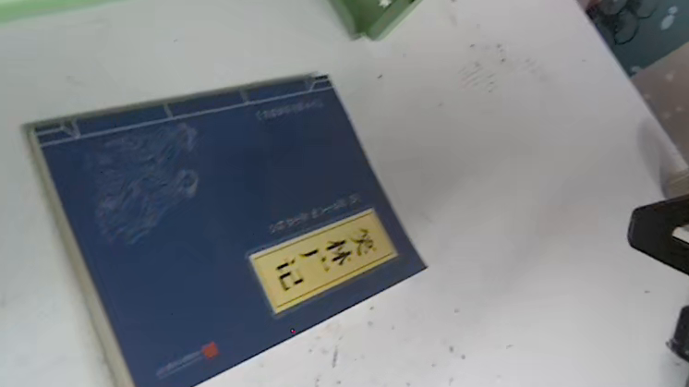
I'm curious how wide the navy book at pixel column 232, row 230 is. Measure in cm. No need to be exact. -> About 13 cm
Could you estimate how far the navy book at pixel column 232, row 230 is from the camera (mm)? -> About 317 mm
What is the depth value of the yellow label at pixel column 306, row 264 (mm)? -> About 331 mm
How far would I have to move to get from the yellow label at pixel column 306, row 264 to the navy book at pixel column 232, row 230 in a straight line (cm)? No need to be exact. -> About 4 cm
